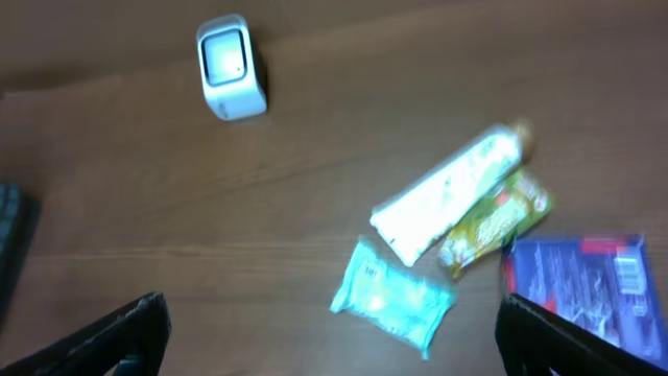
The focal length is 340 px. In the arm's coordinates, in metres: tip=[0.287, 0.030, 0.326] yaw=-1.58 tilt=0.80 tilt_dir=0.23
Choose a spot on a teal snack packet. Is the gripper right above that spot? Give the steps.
Teal snack packet: at (404, 303)
Spot straight below the gripper: (398, 308)
Error right in the picture ≈ 0.007 m
Error up in the picture ≈ 0.005 m
Picture right, in the arm's axes = (cos(yaw), sin(yaw)) = (cos(-1.58), sin(-1.58)) = (-0.009, -1.000)
Picture up, in the arm's axes = (-sin(yaw), cos(yaw)) = (1.000, -0.009)
Move = error right × picture right + error up × picture up = 0.007 × (-0.009, -1.000) + 0.005 × (1.000, -0.009) = (0.005, -0.007) m
New position = tip + move = (0.287, 0.030) + (0.005, -0.007) = (0.292, 0.023) m
Length of the move = √(0.005² + (-0.007)²) = 0.009 m
Lined up (within 0.02 m)? 0.009 < 0.02, so yes
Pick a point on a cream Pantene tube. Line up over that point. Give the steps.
Cream Pantene tube: at (411, 219)
Spot straight below the gripper: (398, 308)
Error right in the picture ≈ 0.022 m
Error up in the picture ≈ 0.101 m
Picture right, in the arm's axes = (cos(yaw), sin(yaw)) = (cos(-1.58), sin(-1.58)) = (-0.009, -1.000)
Picture up, in the arm's axes = (-sin(yaw), cos(yaw)) = (1.000, -0.009)
Move = error right × picture right + error up × picture up = 0.022 × (-0.009, -1.000) + 0.101 × (1.000, -0.009) = (0.101, -0.023) m
New position = tip + move = (0.287, 0.030) + (0.101, -0.023) = (0.388, 0.007) m
Length of the move = √(0.101² + (-0.023)²) = 0.104 m
Already lined up (within 0.02 m)? 0.104 ≥ 0.02, so no
